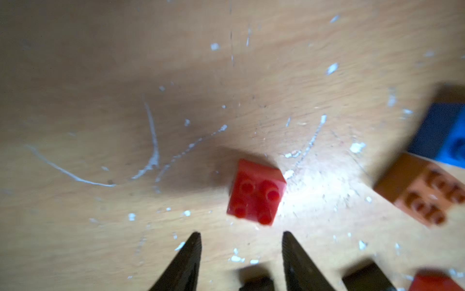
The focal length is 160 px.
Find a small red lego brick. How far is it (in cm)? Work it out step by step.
Pixel: (255, 192)
Opposite edges: (232, 186), (281, 200)
Apparent size = √((281 - 232)² + (200 - 186)²) = 51 px
Actual size ≈ 3.2 cm
Depth = focal length · actual size / apparent size = 160 · 3.2 / 51 = 10.0 cm
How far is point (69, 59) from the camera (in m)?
0.103
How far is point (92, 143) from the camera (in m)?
0.117
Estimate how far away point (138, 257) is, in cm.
14.3
